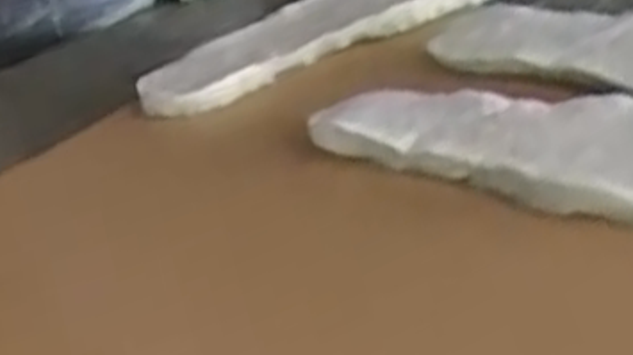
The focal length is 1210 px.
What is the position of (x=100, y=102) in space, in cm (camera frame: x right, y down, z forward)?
(-15.8, -5.5, 88.4)

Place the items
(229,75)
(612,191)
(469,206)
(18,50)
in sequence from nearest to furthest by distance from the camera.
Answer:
1. (612,191)
2. (469,206)
3. (229,75)
4. (18,50)

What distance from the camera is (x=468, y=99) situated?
0.692m

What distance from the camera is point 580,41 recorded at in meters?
0.734

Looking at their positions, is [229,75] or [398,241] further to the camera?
[229,75]

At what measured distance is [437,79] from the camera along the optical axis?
781 mm

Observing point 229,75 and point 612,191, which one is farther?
point 229,75

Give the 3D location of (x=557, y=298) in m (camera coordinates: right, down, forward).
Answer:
(0.116, 0.059, 0.589)

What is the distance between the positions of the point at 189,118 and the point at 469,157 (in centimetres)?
23.4

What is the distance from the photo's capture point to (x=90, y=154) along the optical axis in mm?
798

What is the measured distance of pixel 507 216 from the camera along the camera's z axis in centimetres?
63.1

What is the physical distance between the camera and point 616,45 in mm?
727

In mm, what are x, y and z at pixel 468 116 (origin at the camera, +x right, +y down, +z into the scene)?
(85, -34, 684)

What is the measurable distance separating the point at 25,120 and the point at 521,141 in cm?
39.9

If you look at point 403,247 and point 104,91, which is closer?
point 403,247

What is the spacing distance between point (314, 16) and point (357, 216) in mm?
236

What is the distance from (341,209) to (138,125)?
188mm

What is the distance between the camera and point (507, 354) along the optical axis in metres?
0.591

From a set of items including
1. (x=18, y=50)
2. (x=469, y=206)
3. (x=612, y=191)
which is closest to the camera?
(x=612, y=191)

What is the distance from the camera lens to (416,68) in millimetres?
793

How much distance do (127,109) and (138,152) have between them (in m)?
0.066

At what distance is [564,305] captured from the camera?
585mm

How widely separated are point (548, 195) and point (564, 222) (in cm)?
1.6
